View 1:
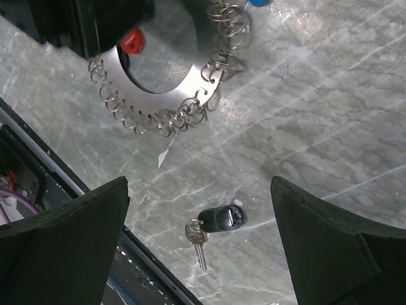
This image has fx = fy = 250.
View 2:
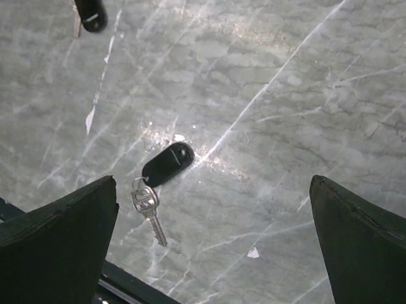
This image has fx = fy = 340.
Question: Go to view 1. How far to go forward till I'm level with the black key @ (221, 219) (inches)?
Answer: About 0.7 in, forward only.

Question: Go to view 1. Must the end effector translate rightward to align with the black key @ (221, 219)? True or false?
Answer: true

